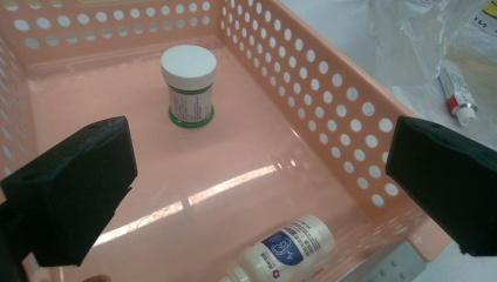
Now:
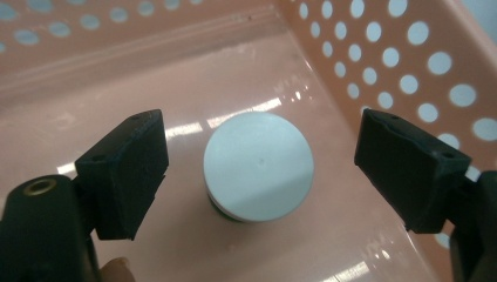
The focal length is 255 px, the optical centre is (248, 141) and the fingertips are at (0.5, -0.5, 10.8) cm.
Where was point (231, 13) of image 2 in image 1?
[188, 38]
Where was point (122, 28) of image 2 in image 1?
[109, 42]
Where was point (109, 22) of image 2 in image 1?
[101, 37]
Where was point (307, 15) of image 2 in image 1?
[230, 33]
